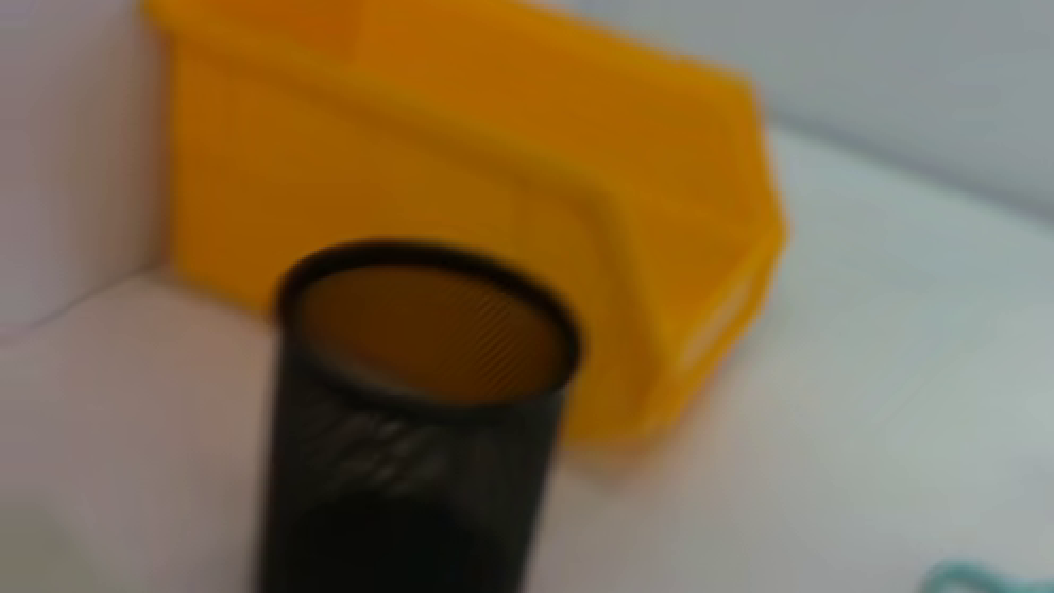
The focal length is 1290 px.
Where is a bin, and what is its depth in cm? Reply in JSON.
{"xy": [366, 92], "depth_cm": 43.2}
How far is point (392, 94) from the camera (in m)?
0.431
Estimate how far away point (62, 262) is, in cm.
46.9
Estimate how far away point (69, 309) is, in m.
0.482
